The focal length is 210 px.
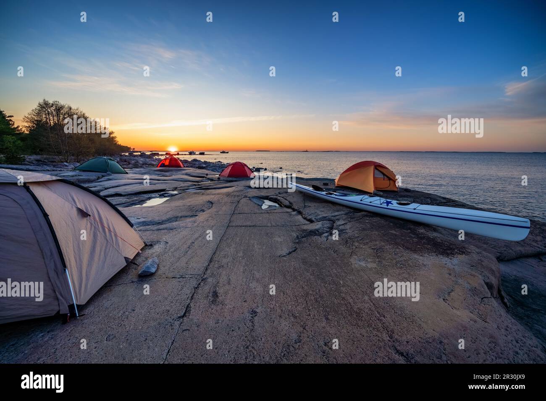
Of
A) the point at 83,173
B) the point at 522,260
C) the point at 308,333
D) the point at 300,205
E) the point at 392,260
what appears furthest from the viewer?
the point at 83,173

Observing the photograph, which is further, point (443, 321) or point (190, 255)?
point (190, 255)

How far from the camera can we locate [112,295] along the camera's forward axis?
3.52 meters

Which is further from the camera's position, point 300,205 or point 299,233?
point 300,205

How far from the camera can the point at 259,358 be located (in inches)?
95.0

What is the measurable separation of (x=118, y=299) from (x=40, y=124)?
1669 inches

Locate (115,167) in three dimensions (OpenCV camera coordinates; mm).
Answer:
(-15362, -3220, 20219)

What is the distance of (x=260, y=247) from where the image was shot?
5.38m

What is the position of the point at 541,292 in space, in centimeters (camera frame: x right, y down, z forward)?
(545, 186, 420)

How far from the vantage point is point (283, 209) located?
9.08 meters

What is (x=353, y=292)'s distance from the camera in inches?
142

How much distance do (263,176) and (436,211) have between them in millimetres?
17680

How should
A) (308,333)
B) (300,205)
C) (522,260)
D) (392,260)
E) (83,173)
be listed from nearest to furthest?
(308,333) < (392,260) < (522,260) < (300,205) < (83,173)

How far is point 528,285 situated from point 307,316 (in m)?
5.14

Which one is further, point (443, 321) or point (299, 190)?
point (299, 190)

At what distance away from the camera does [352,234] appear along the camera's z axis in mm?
5977

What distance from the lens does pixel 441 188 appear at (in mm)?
22016

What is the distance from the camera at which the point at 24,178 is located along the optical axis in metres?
3.35

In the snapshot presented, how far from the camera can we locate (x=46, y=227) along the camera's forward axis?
3168 millimetres

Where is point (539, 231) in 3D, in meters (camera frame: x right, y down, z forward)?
(9.54, 1.10, 7.40)

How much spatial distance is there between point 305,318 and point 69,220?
4.28m

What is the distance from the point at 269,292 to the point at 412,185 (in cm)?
2689
